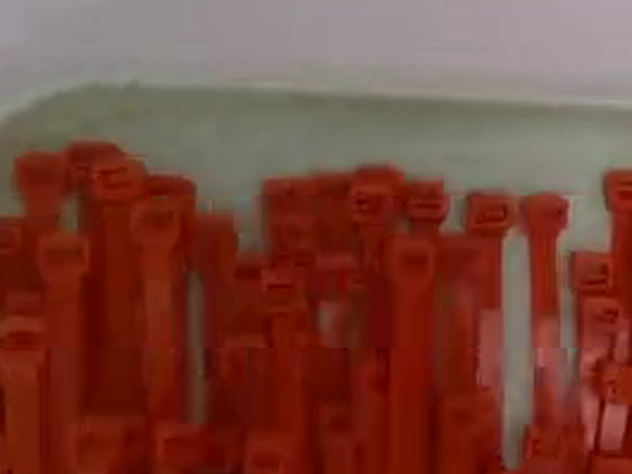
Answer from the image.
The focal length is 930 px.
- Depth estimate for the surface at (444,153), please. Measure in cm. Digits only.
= 19.3
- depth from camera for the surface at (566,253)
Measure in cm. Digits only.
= 19.1
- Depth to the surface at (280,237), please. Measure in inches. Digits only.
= 7.4
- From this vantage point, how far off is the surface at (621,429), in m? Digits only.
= 0.183
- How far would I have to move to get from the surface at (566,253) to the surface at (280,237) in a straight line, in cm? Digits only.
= 5.9
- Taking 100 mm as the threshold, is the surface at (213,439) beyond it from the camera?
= Yes
